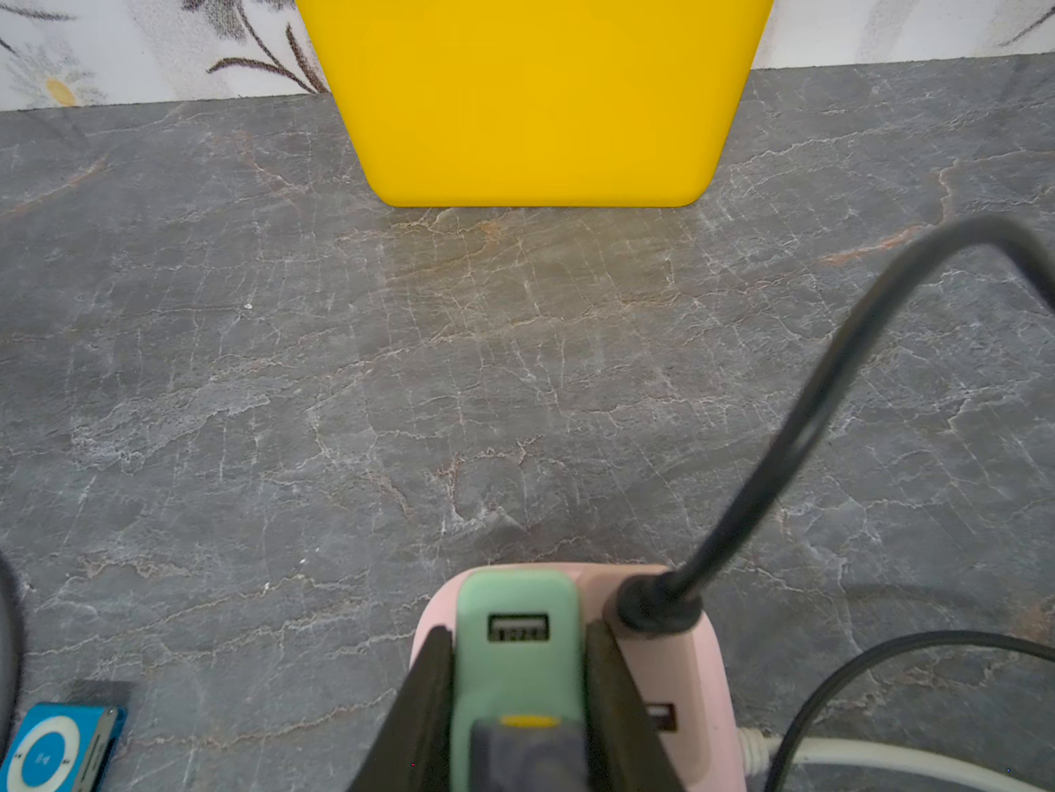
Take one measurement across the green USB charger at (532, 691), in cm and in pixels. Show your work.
Real size ≈ 2.2 cm
Edges: (454, 691), (583, 691)
Size in pixels = 583 − 454 = 129 px
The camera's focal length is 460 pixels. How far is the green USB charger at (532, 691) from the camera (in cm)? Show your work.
Depth = focal length × real size ÷ size in pixels = 460 × 2.2 ÷ 129 = 7.8 cm
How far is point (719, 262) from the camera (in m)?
0.248
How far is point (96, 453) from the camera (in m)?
0.222
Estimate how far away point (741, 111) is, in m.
0.307
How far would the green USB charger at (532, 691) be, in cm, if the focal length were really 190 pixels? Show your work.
Depth = focal length × real size ÷ size in pixels = 190 × 2.2 ÷ 129 = 3.2 cm
